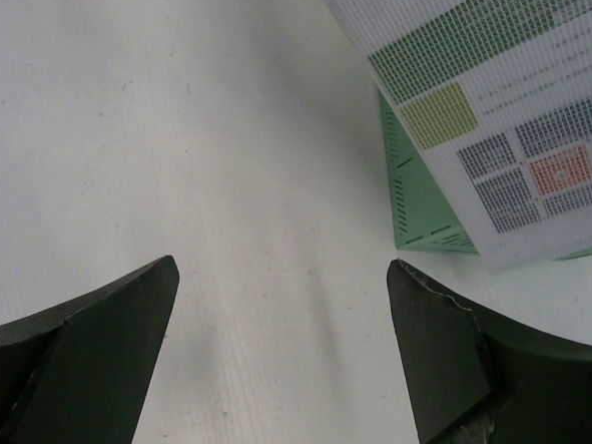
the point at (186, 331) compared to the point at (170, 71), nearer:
point at (186, 331)
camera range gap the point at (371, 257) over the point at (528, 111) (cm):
13.8
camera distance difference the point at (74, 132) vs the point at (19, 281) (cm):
4.1
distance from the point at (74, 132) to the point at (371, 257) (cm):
27.5
